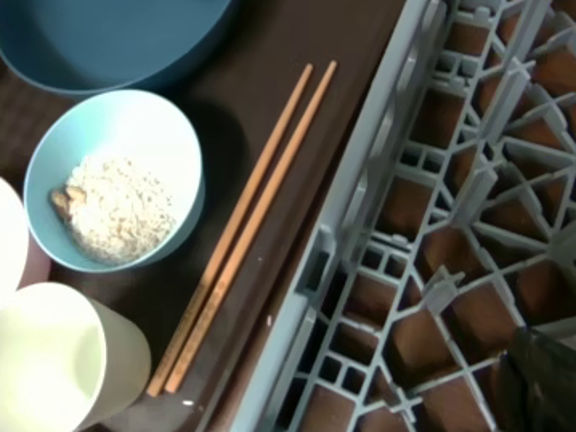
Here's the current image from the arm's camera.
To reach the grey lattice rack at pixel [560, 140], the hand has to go right.
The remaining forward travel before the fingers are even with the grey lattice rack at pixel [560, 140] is 212 mm.
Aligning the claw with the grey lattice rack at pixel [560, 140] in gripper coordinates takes 187 mm right and 29 mm down.
